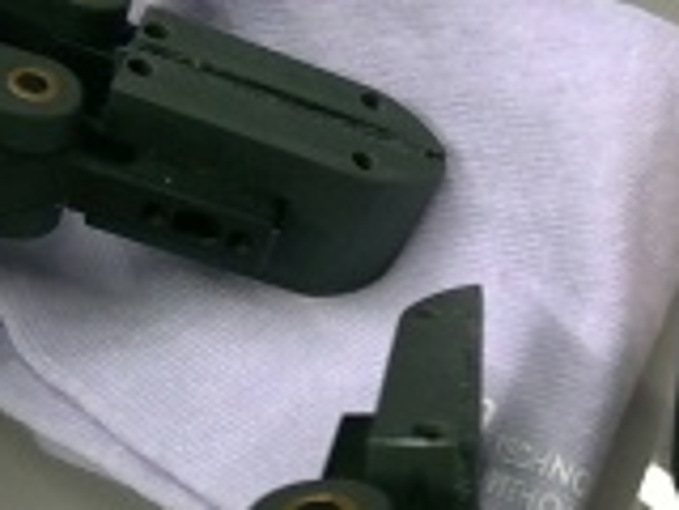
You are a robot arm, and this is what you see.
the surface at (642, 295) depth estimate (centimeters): 9
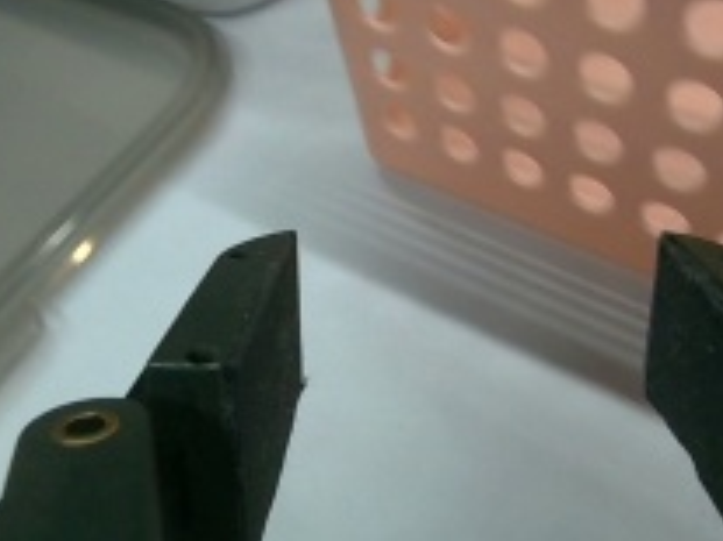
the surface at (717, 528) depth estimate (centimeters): 13
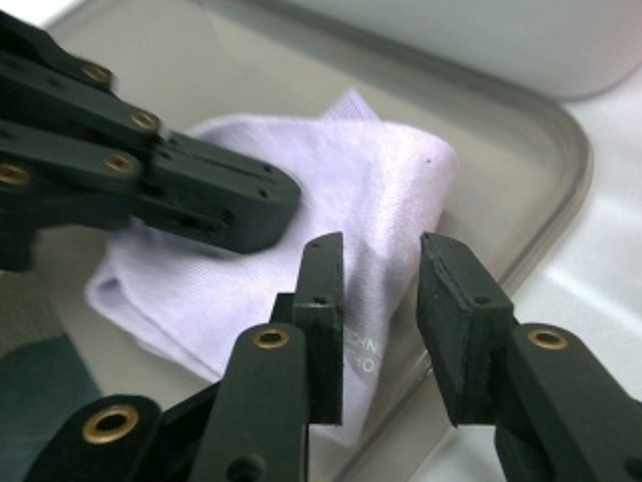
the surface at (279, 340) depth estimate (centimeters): 6
